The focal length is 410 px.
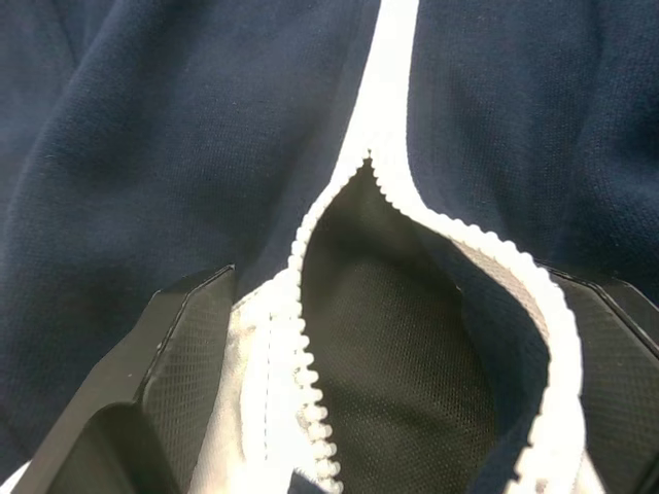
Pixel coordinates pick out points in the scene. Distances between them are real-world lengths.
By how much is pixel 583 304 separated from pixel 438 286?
2.8cm

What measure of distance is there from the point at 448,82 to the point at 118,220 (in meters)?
0.086

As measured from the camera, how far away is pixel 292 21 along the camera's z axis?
0.110 meters

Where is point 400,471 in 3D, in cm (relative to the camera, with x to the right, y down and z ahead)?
(1.3, 4.1, 7.4)

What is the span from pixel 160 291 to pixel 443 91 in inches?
3.14

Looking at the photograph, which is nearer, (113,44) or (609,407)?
(609,407)

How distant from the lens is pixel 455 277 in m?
0.080

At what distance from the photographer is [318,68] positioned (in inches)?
4.22

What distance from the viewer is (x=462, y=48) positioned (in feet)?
0.333

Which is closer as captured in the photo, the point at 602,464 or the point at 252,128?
the point at 602,464

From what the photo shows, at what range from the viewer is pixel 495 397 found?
0.077 metres

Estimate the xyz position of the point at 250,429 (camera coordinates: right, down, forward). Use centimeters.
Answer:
(-1.5, 3.4, 7.7)

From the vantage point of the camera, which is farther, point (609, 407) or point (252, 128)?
point (252, 128)

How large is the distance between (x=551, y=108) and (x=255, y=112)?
7.0cm

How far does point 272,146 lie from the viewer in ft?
0.330

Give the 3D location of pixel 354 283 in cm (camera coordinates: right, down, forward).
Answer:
(0.5, 0.8, 9.0)

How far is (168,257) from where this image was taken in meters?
0.097

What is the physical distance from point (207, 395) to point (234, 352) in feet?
0.037

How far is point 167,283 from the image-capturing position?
96 mm

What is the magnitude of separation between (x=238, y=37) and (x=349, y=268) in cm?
7.0

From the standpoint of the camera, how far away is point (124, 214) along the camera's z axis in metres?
0.095
